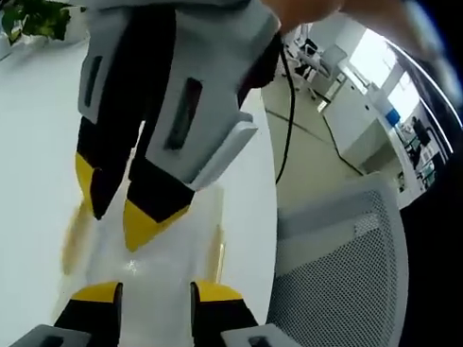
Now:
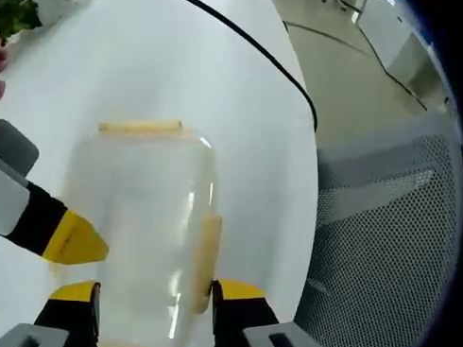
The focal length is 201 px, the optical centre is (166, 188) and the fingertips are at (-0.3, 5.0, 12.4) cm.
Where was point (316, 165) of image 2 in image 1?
[277, 219]
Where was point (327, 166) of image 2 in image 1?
[285, 221]
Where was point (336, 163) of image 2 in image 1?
[293, 217]
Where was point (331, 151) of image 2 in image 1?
[290, 210]
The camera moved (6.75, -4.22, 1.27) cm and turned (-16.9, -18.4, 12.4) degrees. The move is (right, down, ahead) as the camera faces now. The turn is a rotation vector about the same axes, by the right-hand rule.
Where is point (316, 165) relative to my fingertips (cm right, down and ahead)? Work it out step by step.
In image 1: (277, 219)
Lens distortion: too large to triangulate
Depth by eye ≈ 16.8 cm
Right of the camera ≈ 15.9 cm
Down from the camera ≈ -2.4 cm
From the fingertips = (right, down, depth) − fingertips = (15.9, -2.4, 16.8) − (-0.3, 5.0, 12.4) = (16.2, -7.4, 4.4) cm
Between the fingers? no
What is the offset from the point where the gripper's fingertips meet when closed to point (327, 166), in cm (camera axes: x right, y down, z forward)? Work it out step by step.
In image 1: (285, 221)
Lens distortion: too large to triangulate
Depth by eye ≈ 16.6 cm
Right of the camera ≈ 17.7 cm
Down from the camera ≈ -2.4 cm
From the fingertips = (right, down, depth) − fingertips = (17.7, -2.4, 16.6) − (-0.3, 5.0, 12.4) = (18.0, -7.4, 4.2) cm
Between the fingers? no
